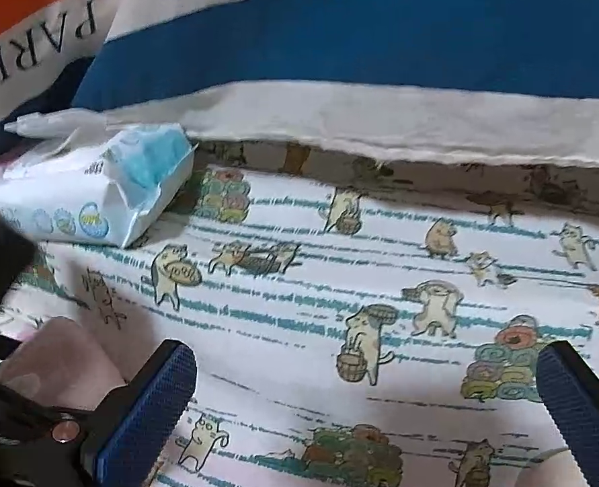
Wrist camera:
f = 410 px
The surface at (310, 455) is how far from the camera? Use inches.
It's about 11 in away.

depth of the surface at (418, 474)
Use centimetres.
26 cm, roughly.

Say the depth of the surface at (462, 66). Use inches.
Depth: 8 in.

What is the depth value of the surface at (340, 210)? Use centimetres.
Around 32 cm.

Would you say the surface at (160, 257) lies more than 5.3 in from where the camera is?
yes

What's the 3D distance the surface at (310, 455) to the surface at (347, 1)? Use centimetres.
About 32 cm apart.

